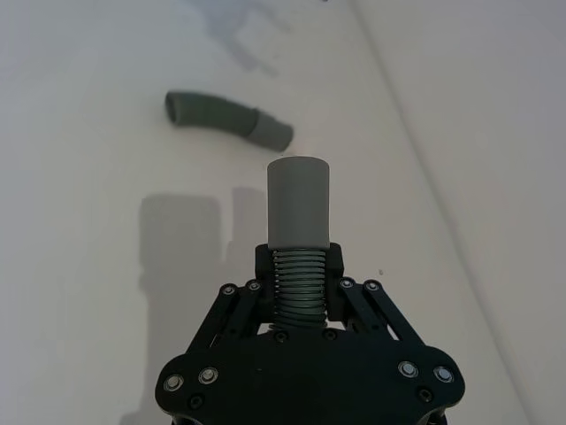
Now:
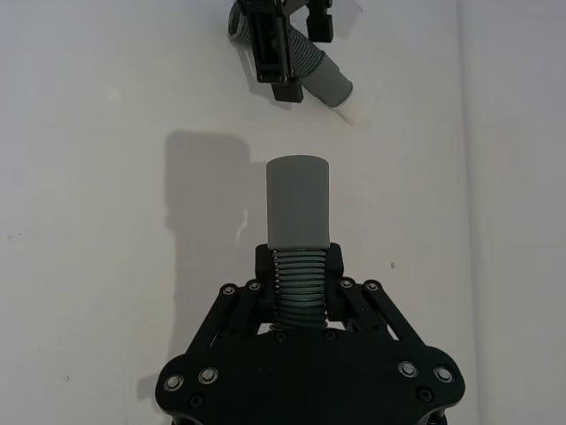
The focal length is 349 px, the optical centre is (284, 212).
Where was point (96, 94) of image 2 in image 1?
[57, 218]
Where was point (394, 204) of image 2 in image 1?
[359, 221]
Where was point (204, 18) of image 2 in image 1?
[136, 114]
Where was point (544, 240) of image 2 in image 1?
[497, 206]
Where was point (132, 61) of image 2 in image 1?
[81, 176]
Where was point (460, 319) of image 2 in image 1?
[452, 303]
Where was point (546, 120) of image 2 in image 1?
[462, 102]
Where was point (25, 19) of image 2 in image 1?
out of view
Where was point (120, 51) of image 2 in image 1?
[68, 171]
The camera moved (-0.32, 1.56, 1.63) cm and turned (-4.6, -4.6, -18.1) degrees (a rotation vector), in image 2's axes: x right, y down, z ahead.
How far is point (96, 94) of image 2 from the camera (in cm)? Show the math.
Match in image 1: (57, 218)
Lens distortion: small
Corrected for the turn = (57, 218) rotated by (4.6, 4.6, 18.1) degrees = (106, 127)
Disparity in y = 127 - 94 = 33 px
Pixels from centre = 127 - 212 = -85 px
Depth = (focal length * move down - pixels from centre * move ahead) / disparity = (349 * 1.56 - (-85) * 1.63) / 33 = (544.44 - (-138.55)) / 33 = 682.99 / 33 = 20.7 cm
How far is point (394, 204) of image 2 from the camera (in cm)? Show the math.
Match in image 1: (359, 221)
Lens distortion: small
Corrected for the turn = (359, 221) rotated by (4.6, 4.6, 18.1) degrees = (386, 221)
Disparity in y = 221 - 204 = 17 px
Pixels from centre = 221 - 212 = 9 px
Depth = (focal length * move down - pixels from centre * move ahead) / disparity = (349 * 1.56 - 9 * 1.63) / 17 = (544.44 - 14.67) / 17 = 529.77 / 17 = 31.2 cm
